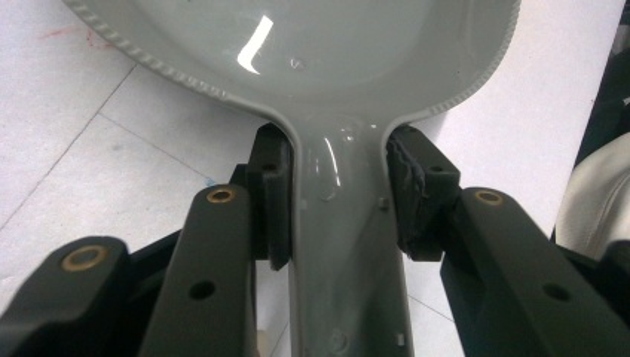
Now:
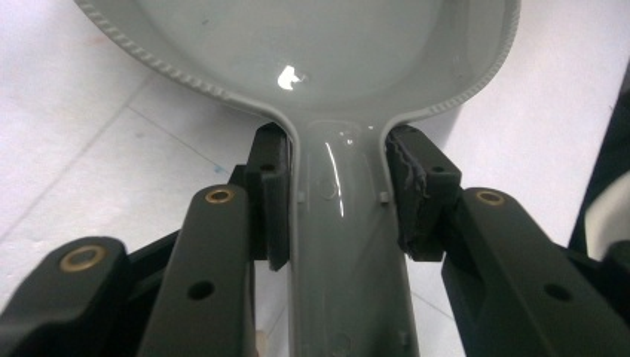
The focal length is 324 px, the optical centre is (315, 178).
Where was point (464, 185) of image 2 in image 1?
[463, 185]
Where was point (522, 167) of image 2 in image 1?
[512, 164]
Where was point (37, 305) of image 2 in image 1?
on the gripper
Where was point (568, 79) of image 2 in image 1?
[556, 72]
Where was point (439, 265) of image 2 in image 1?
[437, 265]
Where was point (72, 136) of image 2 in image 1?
[34, 151]
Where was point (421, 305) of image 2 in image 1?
[418, 308]
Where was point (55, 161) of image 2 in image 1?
[17, 183]
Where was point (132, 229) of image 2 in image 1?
hidden
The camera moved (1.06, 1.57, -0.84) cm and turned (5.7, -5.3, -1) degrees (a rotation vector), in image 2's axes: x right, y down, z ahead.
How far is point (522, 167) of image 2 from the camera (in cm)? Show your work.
Same point in image 1: (512, 164)
Lens distortion: small
With the camera's turn undone = (512, 164) rotated by (-5.7, 5.3, 1) degrees = (556, 200)
Parallax in x = 556 - 522 = 34 px
Pixels from centre = 556 - 315 = 241 px
Depth = (focal length · move right - pixels from centre · move ahead) / parallax = (324 · 1.06 - 241 · (-0.84)) / 34 = (343.44 - (-202.44)) / 34 = 545.88 / 34 = 16.1 cm
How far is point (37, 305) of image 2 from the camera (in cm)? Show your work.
Same point in image 1: it moves with the camera, so can't triangulate
Depth ≈ 4.7 cm
